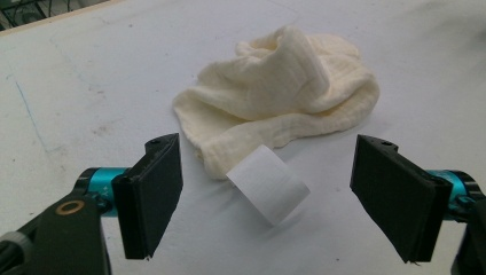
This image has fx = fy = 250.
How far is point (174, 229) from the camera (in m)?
0.152
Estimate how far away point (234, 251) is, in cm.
14.4
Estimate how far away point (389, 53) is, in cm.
28.0
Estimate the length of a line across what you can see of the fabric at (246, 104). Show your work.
Real size ~ 15.9 cm
Endpoints: (184, 130), (359, 59)
Apparent size = sqrt((359 - 184)**2 + (130 - 59)**2) = 189 px
